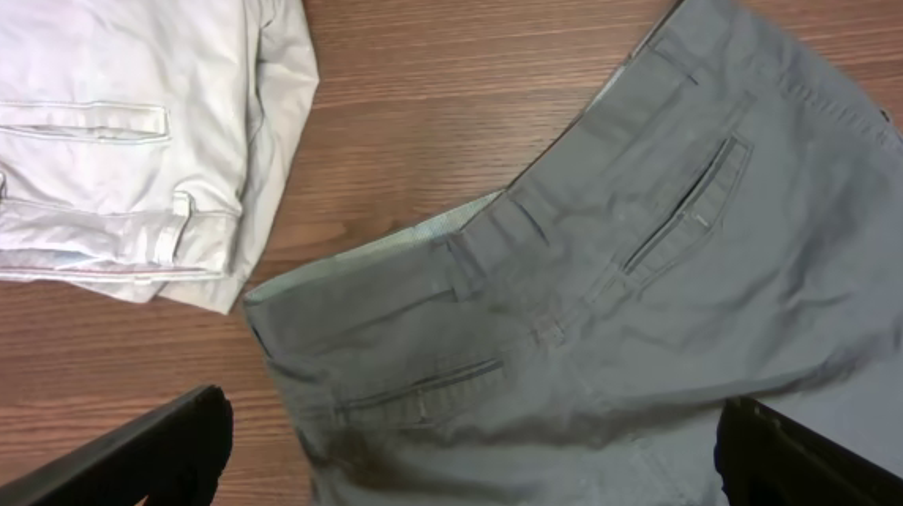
Looking at this image, would you say the mid-grey woven shorts at (722, 254) sits to the right of the gripper?
yes
As seen in the frame, on which horizontal side of the slit back pocket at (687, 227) are the fingertips?
left
Would a 60 centimetres advance of the gripper leave its fingertips short of the spot where they're even with the mid-grey woven shorts at (722, 254)?
no
